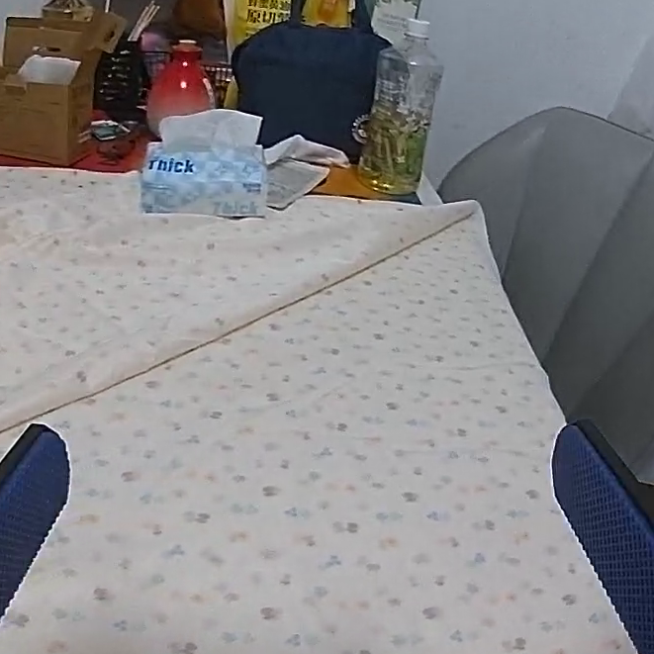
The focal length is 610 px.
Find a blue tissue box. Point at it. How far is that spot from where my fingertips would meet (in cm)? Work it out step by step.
Where the fingertips would meet: pixel (306, 417), depth ≈ 13.1 cm
Blue tissue box: pixel (228, 179), depth ≈ 63.5 cm
Forward = object depth - fingertip depth = 63.5 - 13.1 = 50.4 cm
Right of the fingertips ≈ -8.3 cm
Down from the fingertips ≈ -11.8 cm
Straight-line distance = √(forward² + right² + down²) = √(50.4² + (-8.3)² + (-11.8)²) = 52.4 cm
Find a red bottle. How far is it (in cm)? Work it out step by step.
Pixel: (184, 90)
Edge pixels: (147, 100), (204, 70)
Apparent size = √((204 - 147)² + (100 - 70)²) = 64 px
Real size ≈ 9.1 cm
Distance = focal length · real size / apparent size = 610 · 9.1 / 64 = 86.7 cm
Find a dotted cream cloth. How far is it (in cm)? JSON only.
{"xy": [310, 635], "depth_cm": 27.2}
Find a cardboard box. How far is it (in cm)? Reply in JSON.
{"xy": [36, 122], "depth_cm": 71.7}
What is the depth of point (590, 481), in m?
0.093
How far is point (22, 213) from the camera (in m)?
0.597
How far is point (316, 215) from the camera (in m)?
0.682
